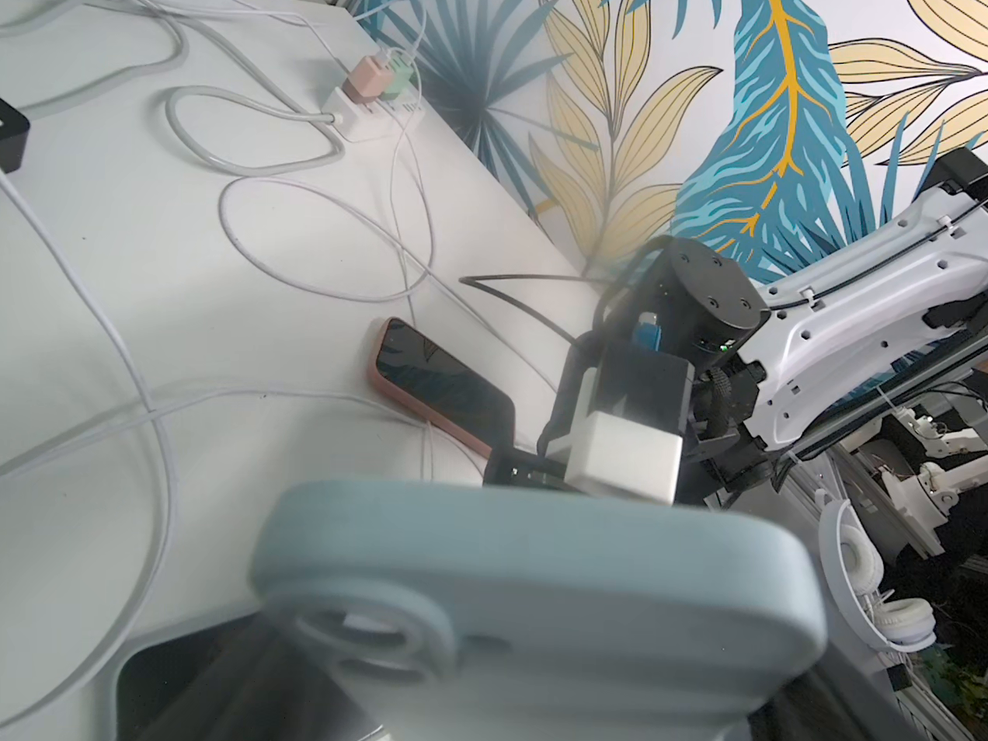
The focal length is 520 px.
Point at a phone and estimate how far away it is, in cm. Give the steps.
Pixel: (417, 374)
Endpoints: (376, 346), (513, 440)
Size in the image = sqrt((513 - 376)**2 + (440 - 346)**2) = 166 px
Physical size ~ 14.8 cm
Depth = focal length * physical size / size in the image = 520 * 14.8 / 166 = 46.4 cm
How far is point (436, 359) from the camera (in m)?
0.471
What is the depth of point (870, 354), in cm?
41.3
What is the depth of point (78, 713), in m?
0.211
